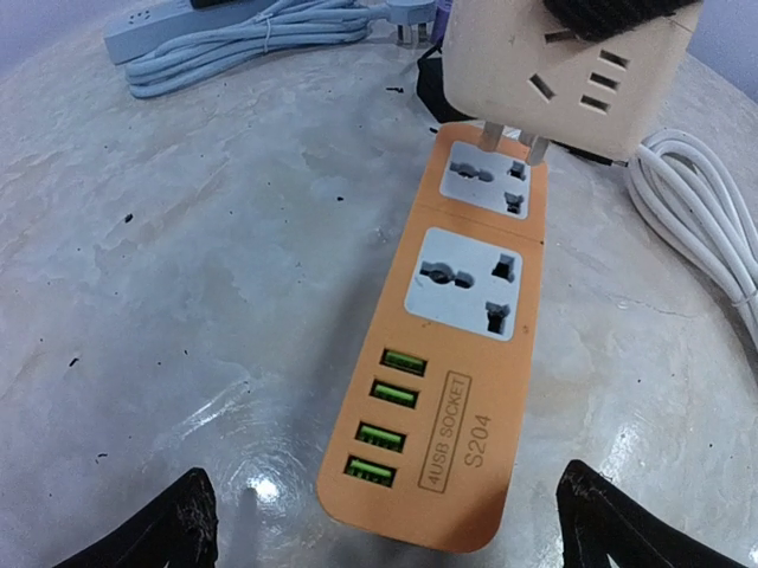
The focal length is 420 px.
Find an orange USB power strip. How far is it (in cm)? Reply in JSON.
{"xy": [417, 468], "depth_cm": 9.8}
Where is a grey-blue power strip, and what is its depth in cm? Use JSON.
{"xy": [133, 36], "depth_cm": 23.3}
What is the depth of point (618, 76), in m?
0.081
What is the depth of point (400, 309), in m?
0.121
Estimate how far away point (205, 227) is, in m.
0.171
